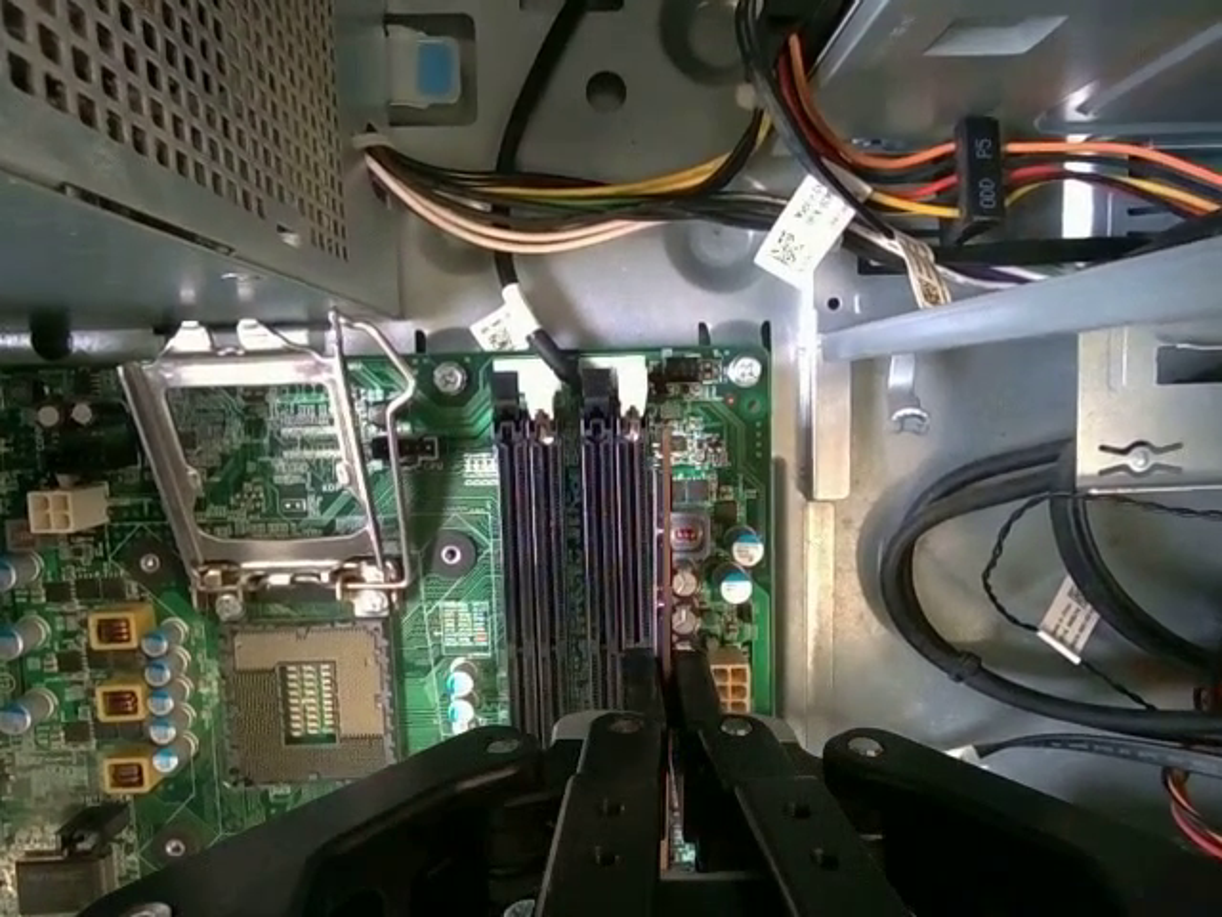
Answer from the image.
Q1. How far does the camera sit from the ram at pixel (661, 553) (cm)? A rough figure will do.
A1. About 18 centimeters

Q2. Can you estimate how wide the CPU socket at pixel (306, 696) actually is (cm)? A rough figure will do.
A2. About 4 centimeters

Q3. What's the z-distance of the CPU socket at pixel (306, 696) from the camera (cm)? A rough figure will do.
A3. About 19 centimeters

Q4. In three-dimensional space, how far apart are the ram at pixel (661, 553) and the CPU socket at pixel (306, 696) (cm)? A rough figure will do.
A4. About 10 centimeters

